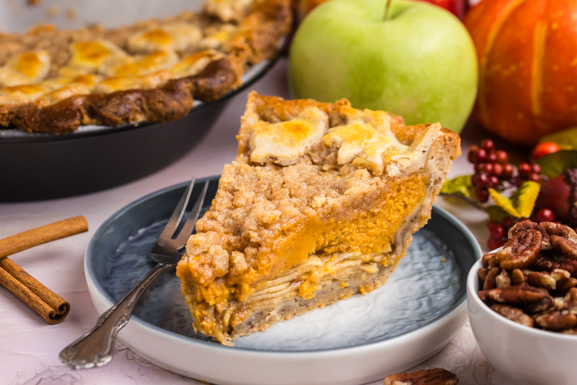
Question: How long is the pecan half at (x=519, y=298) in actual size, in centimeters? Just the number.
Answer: 2.7

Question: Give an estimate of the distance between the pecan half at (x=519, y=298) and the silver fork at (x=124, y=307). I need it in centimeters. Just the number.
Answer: 14.7

